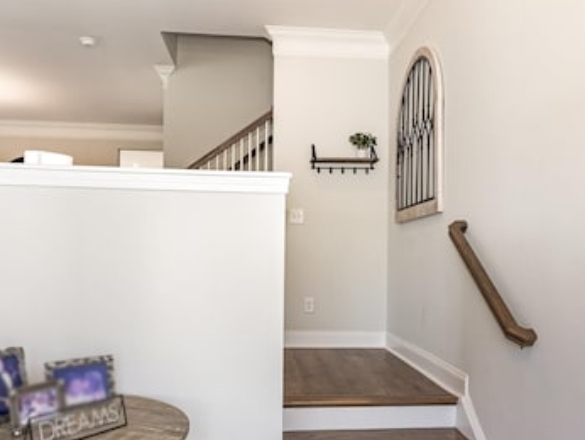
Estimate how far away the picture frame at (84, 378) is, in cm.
131.8
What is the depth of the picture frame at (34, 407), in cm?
115.6
